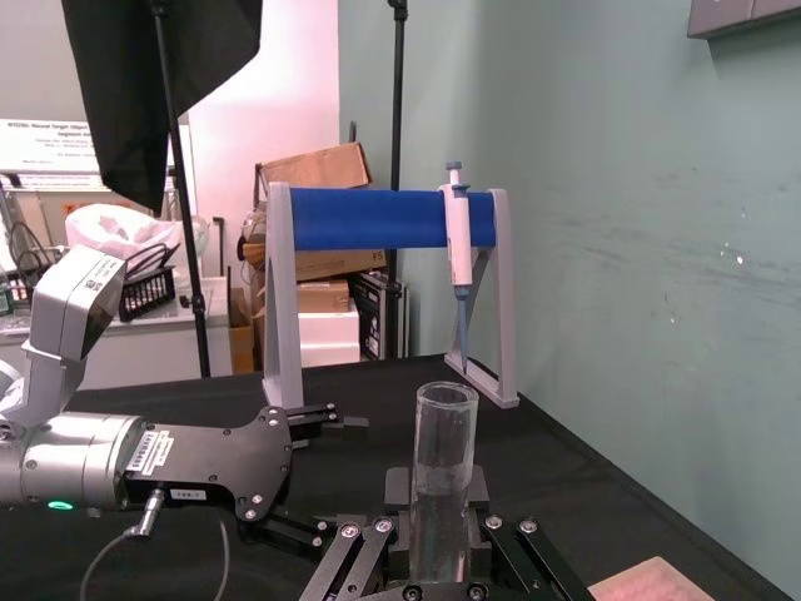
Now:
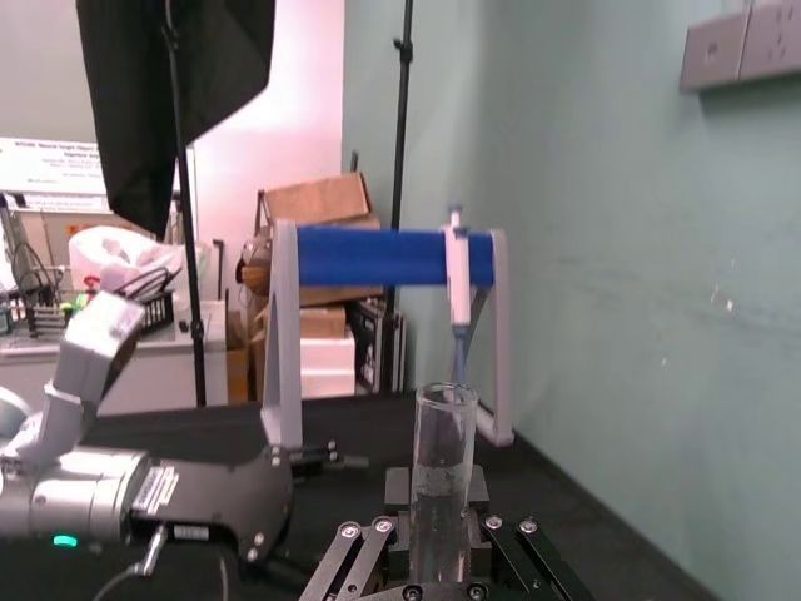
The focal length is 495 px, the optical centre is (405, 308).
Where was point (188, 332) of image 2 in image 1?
[189, 307]
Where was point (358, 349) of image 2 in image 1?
[362, 322]
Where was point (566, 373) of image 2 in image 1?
[571, 337]
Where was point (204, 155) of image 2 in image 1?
[200, 131]
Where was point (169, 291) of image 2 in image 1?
[169, 267]
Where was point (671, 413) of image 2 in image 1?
[678, 373]
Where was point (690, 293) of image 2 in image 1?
[697, 250]
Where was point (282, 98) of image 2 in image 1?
[276, 68]
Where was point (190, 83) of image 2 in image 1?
[179, 50]
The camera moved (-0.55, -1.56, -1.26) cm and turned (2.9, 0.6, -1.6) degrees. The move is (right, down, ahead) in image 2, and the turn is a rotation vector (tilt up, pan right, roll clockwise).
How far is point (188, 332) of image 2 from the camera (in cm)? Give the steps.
In image 1: (189, 307)
Lens distortion: small
With the camera's turn undone = (189, 307) rotated by (-2.9, -0.6, 1.6) degrees = (182, 326)
Shift in x = 182 - 188 = -6 px, too small to triangulate
Depth ≈ 119.3 cm
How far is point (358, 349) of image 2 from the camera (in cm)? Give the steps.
In image 1: (362, 322)
Lens distortion: small
With the camera's turn undone = (362, 322) rotated by (-2.9, -0.6, 1.6) degrees = (356, 346)
Shift in y = 346 - 349 = -3 px, too small to triangulate
Depth ≈ 186.9 cm
